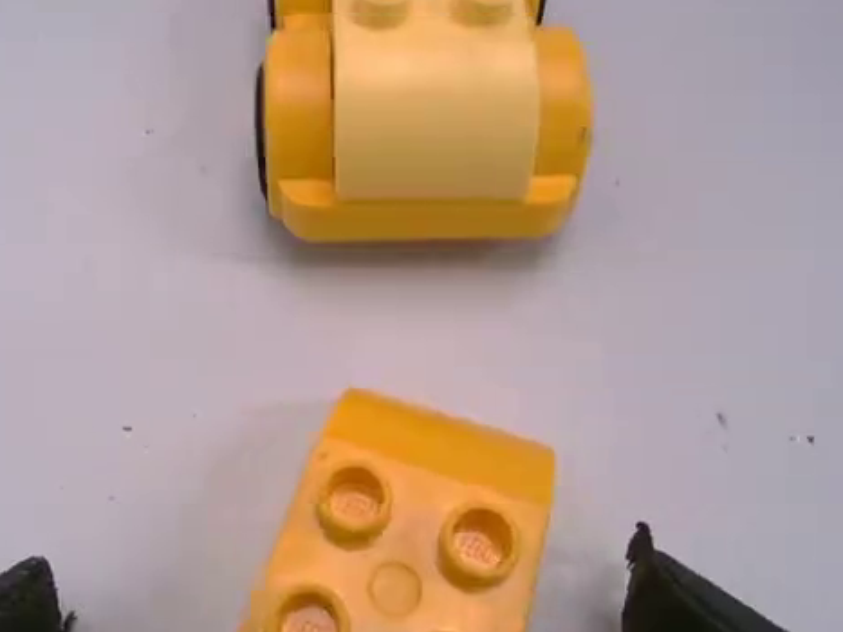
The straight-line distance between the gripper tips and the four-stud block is 1.6 cm.
